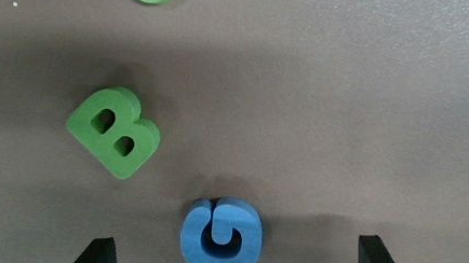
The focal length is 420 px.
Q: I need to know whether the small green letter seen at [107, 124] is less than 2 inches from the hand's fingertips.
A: No.
